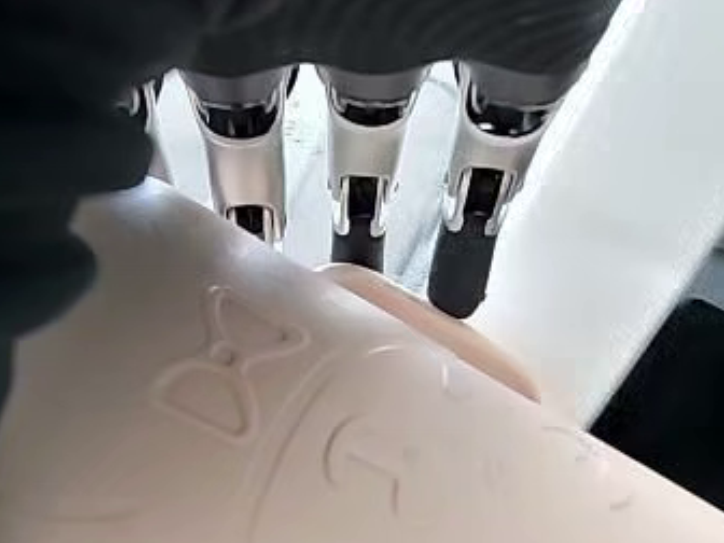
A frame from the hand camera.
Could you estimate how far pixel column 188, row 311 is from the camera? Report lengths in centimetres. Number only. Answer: 9.0
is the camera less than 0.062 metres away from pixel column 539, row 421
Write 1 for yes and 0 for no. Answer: 0
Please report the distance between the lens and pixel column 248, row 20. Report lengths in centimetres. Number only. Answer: 7.1
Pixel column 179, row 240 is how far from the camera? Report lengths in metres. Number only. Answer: 0.094
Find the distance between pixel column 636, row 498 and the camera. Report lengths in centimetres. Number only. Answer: 9.9
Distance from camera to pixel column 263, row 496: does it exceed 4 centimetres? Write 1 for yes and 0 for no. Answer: 1
